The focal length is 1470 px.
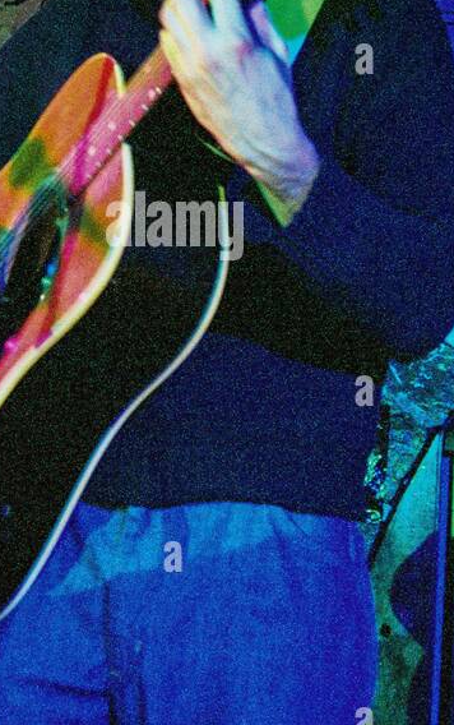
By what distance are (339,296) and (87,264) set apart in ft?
1.25

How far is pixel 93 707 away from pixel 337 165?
2.94 feet

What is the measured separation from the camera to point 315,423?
2370mm

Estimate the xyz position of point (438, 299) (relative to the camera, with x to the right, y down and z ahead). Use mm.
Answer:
(325, -98, 2280)

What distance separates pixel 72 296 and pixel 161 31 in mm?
444

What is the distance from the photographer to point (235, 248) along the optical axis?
2.36 meters

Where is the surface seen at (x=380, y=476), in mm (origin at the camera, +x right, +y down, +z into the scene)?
(286, 212, 2778)

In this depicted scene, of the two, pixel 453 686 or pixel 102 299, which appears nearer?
pixel 102 299

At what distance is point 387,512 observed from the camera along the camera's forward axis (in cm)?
277

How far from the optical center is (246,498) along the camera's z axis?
2.34 m

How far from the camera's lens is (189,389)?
2415 mm

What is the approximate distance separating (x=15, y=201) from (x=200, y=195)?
12.3 inches

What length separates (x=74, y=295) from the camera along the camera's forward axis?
2159 mm

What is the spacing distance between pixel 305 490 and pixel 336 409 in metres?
0.15

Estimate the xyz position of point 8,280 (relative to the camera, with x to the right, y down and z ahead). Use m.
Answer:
(-0.34, -0.13, 2.28)

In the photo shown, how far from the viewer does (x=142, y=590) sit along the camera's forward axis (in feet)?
7.57

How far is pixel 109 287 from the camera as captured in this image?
2.16 metres

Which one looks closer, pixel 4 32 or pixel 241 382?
pixel 241 382

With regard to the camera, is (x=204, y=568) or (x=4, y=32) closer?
(x=204, y=568)

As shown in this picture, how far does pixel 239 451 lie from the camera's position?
7.71ft

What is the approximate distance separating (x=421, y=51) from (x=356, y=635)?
96cm
